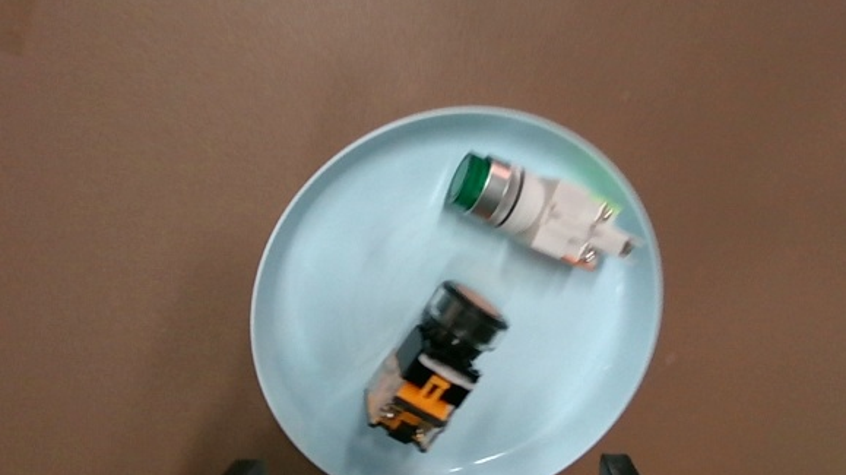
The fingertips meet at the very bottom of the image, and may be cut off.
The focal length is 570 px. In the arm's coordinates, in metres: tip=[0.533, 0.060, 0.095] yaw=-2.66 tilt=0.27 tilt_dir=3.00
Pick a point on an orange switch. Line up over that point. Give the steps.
Orange switch: pixel (437, 370)
Spot straight below the gripper: (408, 366)
Offset right in the image ≈ 0.011 m
Offset up in the image ≈ -0.001 m
Image right, in the arm's axes = (cos(yaw), sin(yaw)) = (cos(-2.66), sin(-2.66)) = (-0.886, -0.463)
Image up, in the arm's axes = (-sin(yaw), cos(yaw)) = (0.463, -0.886)
Move = offset right * image right + offset up * image up = 0.011 * (-0.886, -0.463) + (-0.001) * (0.463, -0.886) = (-0.010, -0.004) m
Goal = tip + move = (0.533, 0.060) + (-0.010, -0.004) = (0.523, 0.056) m
Length of the move = sqrt((-0.010)^2 + (-0.004)^2) = 0.011 m
Lined up before the move (within 0.02 m)? 0.011 < 0.02, so yes
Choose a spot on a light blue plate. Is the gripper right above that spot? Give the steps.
Light blue plate: pixel (323, 293)
Spot straight below the gripper: (408, 366)
Offset right in the image ≈ -0.033 m
Offset up in the image ≈ 0.025 m
Image right, in the arm's axes = (cos(yaw), sin(yaw)) = (cos(-2.66), sin(-2.66)) = (-0.886, -0.463)
Image up, in the arm's axes = (-sin(yaw), cos(yaw)) = (0.463, -0.886)
Move = offset right * image right + offset up * image up = -0.033 * (-0.886, -0.463) + 0.025 * (0.463, -0.886) = (0.041, -0.007) m
Goal = tip + move = (0.533, 0.060) + (0.041, -0.007) = (0.574, 0.053) m
Length of the move = sqrt(0.041^2 + (-0.007)^2) = 0.042 m
Lined up (within 0.02 m)? 0.042 >= 0.02, so no
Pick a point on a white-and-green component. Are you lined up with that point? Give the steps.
White-and-green component: pixel (541, 208)
Spot straight below the gripper: (408, 366)
Offset right in the image ≈ 0.057 m
Offset up in the image ≈ 0.062 m
Image right, in the arm's axes = (cos(yaw), sin(yaw)) = (cos(-2.66), sin(-2.66)) = (-0.886, -0.463)
Image up, in the arm's axes = (-sin(yaw), cos(yaw)) = (0.463, -0.886)
Move = offset right * image right + offset up * image up = 0.057 * (-0.886, -0.463) + 0.062 * (0.463, -0.886) = (-0.022, -0.081) m
Goal = tip + move = (0.533, 0.060) + (-0.022, -0.081) = (0.511, -0.021) m
Length of the move = sqrt((-0.022)^2 + (-0.081)^2) = 0.084 m
Lined up (within 0.02 m)? 0.084 >= 0.02, so no
